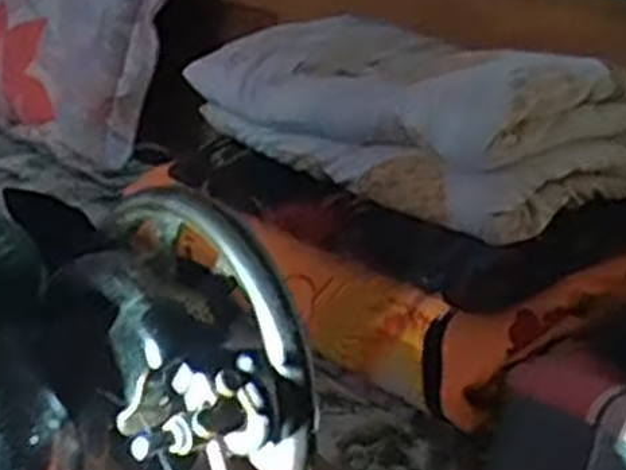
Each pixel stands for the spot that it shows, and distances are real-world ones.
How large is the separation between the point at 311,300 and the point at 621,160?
329 millimetres

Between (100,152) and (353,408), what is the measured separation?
736 millimetres

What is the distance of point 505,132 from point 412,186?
10.3 cm

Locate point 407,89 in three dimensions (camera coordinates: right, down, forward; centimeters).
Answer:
(8.0, -12.3, 84.2)

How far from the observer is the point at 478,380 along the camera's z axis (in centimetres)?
83.6

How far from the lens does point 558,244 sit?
35.47 inches

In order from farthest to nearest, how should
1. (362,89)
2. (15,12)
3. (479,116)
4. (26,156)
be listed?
1. (15,12)
2. (26,156)
3. (362,89)
4. (479,116)

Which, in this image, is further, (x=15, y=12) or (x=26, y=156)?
(x=15, y=12)

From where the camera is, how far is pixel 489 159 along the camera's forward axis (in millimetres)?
848

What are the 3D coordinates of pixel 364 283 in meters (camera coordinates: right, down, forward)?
(0.049, 0.046, 0.946)

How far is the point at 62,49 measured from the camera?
150.1 cm

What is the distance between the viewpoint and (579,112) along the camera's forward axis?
90.0cm

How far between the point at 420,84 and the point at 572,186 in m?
0.188

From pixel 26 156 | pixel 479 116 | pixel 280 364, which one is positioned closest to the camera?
pixel 280 364

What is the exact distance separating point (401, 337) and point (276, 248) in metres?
0.192

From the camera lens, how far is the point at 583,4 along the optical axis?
3.499 ft

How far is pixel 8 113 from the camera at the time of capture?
5.405 ft

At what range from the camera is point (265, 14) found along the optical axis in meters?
1.427

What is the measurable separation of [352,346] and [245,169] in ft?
0.830

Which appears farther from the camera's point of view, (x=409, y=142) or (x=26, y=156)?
(x=26, y=156)

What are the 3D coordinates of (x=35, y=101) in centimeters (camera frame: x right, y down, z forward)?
(-41.9, -20.2, 154.1)

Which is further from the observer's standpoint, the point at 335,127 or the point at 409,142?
the point at 335,127

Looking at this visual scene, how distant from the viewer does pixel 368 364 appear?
896 mm
